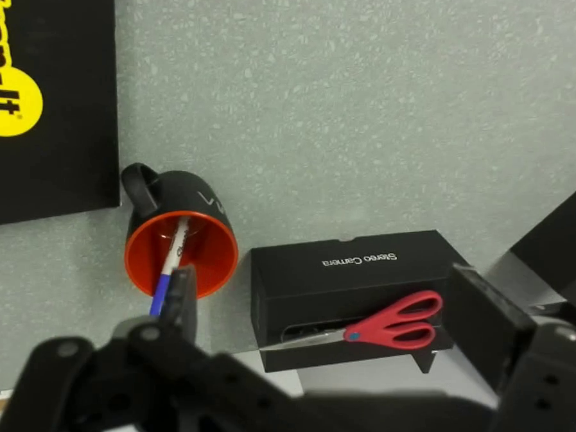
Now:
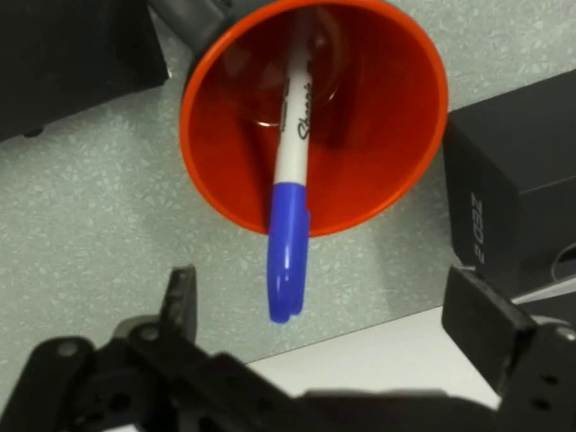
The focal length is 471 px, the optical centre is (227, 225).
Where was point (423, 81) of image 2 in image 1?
[230, 246]
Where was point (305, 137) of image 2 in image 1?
[180, 255]
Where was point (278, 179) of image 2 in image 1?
[163, 272]
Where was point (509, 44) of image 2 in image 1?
[286, 224]
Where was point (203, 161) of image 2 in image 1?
[132, 258]
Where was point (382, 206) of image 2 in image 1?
[207, 293]
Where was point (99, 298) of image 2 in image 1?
[31, 312]
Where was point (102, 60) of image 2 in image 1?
[89, 193]
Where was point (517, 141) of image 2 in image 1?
[276, 273]
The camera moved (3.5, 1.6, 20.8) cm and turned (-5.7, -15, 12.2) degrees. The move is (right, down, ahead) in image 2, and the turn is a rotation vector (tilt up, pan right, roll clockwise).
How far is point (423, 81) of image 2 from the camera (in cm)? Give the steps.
Same point in image 1: (230, 246)
Lens distortion: small
With the camera's turn undone = (230, 246) rotated by (5.7, 15, -12.2) degrees = (355, 184)
Shift in y = 184 − 81 = 103 px
Pixels from centre = 184 − 225 = -41 px
Depth = (focal length × move down − pixels from centre × move ahead) ÷ shift = (471 × 1.6 − (-41) × 20.8) ÷ 103 = (753.6 − (-852.8)) ÷ 103 = 1606.4 ÷ 103 = 15.6 cm
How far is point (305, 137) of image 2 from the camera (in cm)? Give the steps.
Same point in image 1: (180, 255)
Lens distortion: small
With the camera's turn undone = (180, 255) rotated by (5.7, 15, -12.2) degrees = (306, 204)
Shift in y = 204 − 137 = 67 px
Pixels from centre = 204 − 225 = -21 px
Depth = (focal length × move down − pixels from centre × move ahead) ÷ shift = (471 × 1.6 − (-21) × 20.8) ÷ 67 = (753.6 − (-436.8)) ÷ 67 = 1190.4 ÷ 67 = 17.8 cm
